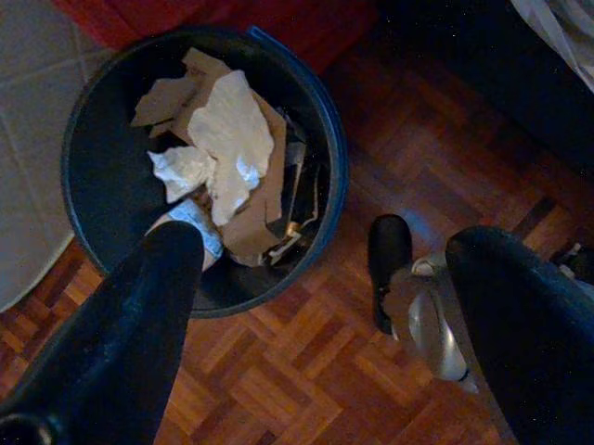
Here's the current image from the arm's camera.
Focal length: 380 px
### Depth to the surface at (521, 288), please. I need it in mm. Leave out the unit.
72

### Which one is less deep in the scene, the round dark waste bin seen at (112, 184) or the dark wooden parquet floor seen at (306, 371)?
round dark waste bin

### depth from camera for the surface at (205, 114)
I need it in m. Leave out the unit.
0.395

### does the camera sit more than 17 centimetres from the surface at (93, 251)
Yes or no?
yes

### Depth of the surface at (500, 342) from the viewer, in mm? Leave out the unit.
78

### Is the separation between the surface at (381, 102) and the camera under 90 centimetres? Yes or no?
yes

